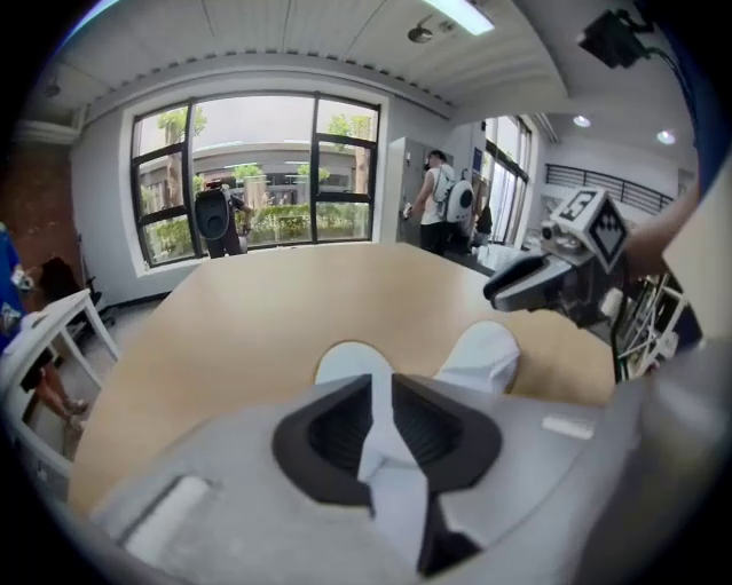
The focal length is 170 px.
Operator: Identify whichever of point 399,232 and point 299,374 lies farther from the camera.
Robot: point 399,232
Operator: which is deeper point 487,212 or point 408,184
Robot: point 487,212
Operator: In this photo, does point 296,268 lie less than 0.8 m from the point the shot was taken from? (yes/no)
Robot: yes
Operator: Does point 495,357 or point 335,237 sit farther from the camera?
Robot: point 335,237
